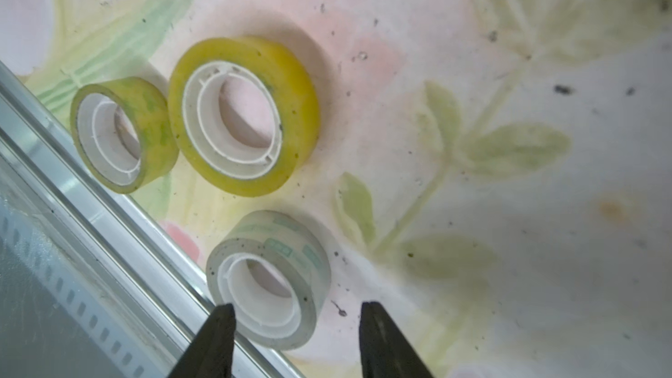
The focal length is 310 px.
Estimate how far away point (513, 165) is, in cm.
8.5
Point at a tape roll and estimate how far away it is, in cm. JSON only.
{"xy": [284, 257], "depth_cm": 10.4}
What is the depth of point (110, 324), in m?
0.197
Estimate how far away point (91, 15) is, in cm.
12.9
